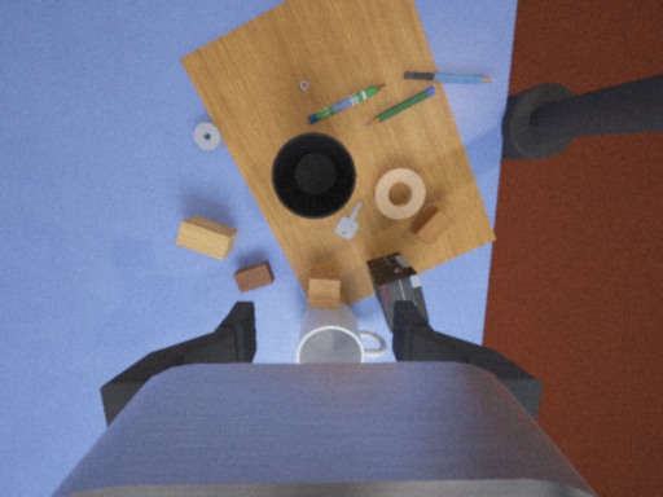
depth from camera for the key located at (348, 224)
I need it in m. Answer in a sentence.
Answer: The key located at (348, 224) has a depth from the camera of 0.437 metres.
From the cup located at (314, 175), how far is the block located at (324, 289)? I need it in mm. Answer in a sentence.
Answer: Measured in 3D, the distance from the cup located at (314, 175) to the block located at (324, 289) is 151 millimetres.
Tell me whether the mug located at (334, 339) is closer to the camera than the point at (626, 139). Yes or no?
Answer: Yes.
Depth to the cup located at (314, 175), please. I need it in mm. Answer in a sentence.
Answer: The cup located at (314, 175) sits 417 millimetres from the camera.
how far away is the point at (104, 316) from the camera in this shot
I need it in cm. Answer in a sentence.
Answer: From the lens, the point at (104, 316) is about 46.5 centimetres away.
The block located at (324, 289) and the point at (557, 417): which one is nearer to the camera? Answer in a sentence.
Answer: For the block located at (324, 289) versus the point at (557, 417), closer to the camera is the block located at (324, 289).
